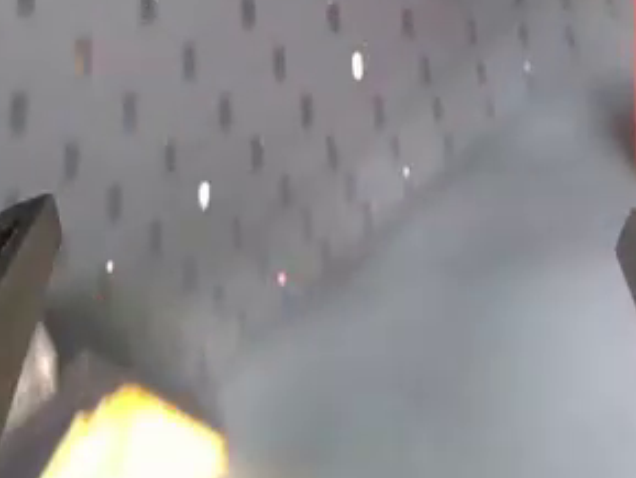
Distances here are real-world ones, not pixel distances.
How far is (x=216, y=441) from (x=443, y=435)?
0.334 feet

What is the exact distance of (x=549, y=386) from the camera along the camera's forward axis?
0.920 feet

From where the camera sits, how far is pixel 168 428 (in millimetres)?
318

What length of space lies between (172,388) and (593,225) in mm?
199

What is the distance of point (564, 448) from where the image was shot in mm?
266

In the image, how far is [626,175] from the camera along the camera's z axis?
31.9 centimetres

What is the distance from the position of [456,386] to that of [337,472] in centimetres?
6.0

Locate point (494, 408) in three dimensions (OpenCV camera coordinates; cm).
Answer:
(6.9, 6.7, 28.3)

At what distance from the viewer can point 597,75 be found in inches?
13.39

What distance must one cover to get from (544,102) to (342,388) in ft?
0.532

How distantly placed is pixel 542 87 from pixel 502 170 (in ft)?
0.145

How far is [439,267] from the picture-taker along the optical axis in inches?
12.72

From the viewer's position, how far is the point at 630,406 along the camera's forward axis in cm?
26.7

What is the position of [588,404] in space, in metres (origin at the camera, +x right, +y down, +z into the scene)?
(0.101, 0.062, 0.272)

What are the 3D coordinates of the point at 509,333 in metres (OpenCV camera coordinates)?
(0.078, 0.039, 0.296)

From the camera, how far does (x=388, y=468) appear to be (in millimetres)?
285

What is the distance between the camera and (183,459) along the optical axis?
1.041 feet

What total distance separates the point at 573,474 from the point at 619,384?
3.8 centimetres
